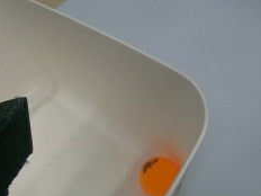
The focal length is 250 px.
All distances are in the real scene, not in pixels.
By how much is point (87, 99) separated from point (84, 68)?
0.238ft

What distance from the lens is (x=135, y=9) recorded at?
442 mm

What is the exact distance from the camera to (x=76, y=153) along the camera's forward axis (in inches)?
11.43

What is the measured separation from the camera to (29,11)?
23.8 centimetres

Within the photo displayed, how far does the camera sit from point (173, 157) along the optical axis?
10.08 inches

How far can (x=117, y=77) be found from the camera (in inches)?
8.57

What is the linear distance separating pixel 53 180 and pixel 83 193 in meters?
0.039

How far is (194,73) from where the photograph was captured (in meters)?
0.346

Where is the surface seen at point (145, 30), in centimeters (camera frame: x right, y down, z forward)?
(2.6, -11.5, 40.8)

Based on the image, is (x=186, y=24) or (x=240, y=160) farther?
(x=186, y=24)

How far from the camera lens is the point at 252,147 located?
0.917 ft

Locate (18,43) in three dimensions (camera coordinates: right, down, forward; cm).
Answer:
(-13.6, -6.6, 29.2)

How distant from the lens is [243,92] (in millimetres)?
320

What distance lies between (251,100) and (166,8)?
0.223 m

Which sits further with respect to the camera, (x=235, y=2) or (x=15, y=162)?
(x=235, y=2)

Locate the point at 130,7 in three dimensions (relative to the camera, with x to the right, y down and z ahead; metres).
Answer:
(-0.001, -0.168, 0.447)

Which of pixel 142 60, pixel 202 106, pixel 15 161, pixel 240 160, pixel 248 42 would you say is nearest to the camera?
pixel 15 161

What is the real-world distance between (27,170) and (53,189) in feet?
0.135

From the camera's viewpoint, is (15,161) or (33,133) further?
(33,133)

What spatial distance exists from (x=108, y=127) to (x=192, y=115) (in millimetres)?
155

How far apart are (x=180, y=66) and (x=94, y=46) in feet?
0.593

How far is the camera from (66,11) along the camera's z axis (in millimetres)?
459

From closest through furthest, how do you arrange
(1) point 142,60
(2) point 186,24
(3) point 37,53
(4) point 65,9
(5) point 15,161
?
(5) point 15,161
(1) point 142,60
(3) point 37,53
(2) point 186,24
(4) point 65,9
